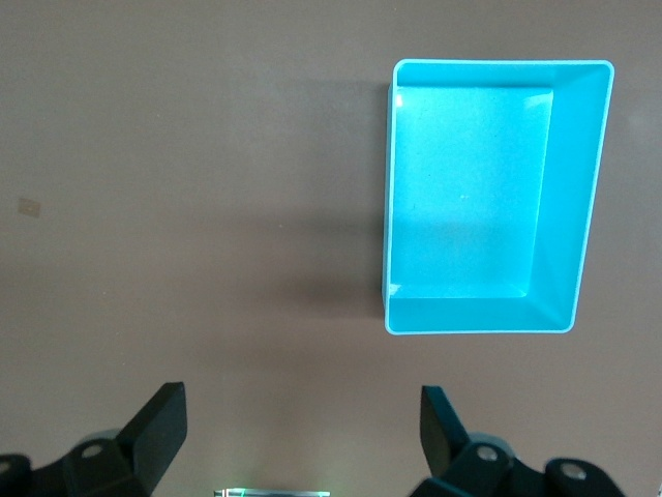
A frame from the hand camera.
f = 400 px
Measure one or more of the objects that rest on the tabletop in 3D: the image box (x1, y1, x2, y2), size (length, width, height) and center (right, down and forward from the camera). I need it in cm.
- blue plastic bin: [383, 60, 613, 334]; [32.8, 24.4, 9.2]; [19.2, -5.9, 52.2] cm

